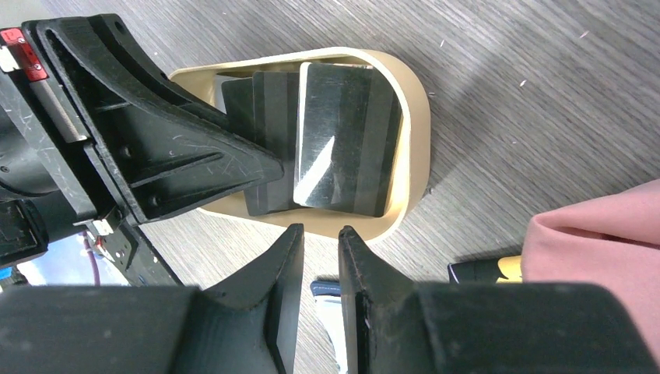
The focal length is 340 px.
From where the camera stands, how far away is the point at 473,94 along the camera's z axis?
0.168 meters

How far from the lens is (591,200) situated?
148 mm

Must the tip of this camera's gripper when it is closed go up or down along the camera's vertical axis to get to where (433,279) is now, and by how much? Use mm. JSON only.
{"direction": "down", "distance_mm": 38}

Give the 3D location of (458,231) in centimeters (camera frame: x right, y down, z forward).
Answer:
(7.6, 2.3, 19.4)

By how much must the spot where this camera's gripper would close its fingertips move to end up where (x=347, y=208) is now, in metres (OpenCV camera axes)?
(0.016, -0.008, 0.056)

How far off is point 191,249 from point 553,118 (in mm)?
338

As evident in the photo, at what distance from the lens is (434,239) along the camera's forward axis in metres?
0.203

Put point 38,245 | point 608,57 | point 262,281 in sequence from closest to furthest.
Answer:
1. point 262,281
2. point 608,57
3. point 38,245

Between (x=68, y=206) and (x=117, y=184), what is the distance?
33.3 centimetres

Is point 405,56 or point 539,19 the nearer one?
point 539,19

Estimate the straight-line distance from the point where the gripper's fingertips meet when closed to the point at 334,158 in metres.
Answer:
0.057

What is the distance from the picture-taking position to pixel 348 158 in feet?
0.627

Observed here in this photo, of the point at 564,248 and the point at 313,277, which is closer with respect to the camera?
the point at 564,248

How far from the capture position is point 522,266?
6.67 inches

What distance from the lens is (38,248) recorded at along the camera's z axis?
38.5cm

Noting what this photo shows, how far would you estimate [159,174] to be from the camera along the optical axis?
0.173 meters

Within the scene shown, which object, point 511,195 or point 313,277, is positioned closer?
point 511,195

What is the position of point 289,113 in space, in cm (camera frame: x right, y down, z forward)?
(-2.0, -4.2, 18.3)

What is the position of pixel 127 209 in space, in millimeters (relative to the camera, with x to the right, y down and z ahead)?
(-103, 10, 173)

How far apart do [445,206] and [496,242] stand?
3.3cm

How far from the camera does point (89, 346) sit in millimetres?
30

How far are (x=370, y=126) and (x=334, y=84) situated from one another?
2.9cm

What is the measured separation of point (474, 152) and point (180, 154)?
0.507ft

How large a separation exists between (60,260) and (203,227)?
479 millimetres

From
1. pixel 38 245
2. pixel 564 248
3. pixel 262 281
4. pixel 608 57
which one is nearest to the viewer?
pixel 262 281

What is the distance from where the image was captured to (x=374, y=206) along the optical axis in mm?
201

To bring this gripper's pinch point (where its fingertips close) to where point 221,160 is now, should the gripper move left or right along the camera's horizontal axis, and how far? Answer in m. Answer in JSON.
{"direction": "left", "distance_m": 0.054}
